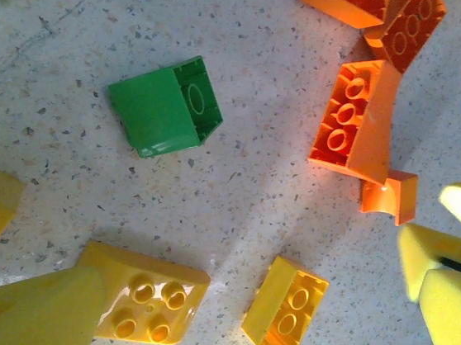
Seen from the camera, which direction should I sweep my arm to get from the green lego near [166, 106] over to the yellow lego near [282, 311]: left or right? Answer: Right.
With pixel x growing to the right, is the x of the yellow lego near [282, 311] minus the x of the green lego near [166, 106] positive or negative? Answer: Positive.
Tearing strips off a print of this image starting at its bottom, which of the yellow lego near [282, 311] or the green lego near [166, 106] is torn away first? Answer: The yellow lego.
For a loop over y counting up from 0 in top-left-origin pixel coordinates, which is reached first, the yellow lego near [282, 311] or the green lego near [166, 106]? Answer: The green lego.
